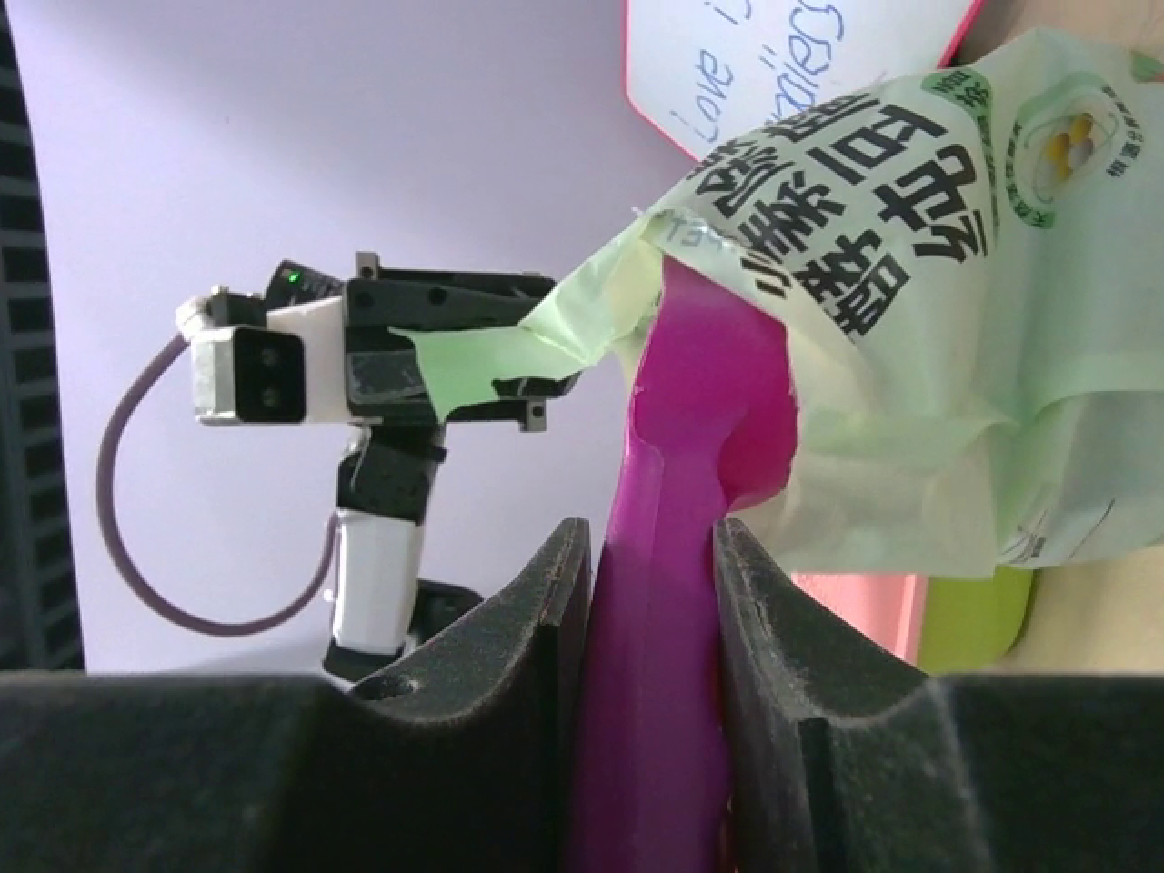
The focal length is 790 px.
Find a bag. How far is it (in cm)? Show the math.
Position in the image: (1066, 240)
Endpoints: (893, 80), (962, 576)
Apparent span = √((962 − 893)² + (576 − 80)²) = 501 px
True span ≈ 12.7 cm
Distance = focal length × true span / apparent span = 790 × 12.7 / 501 = 20.0 cm
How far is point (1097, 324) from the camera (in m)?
0.18
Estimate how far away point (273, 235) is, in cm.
90.4
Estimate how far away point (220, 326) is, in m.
0.33
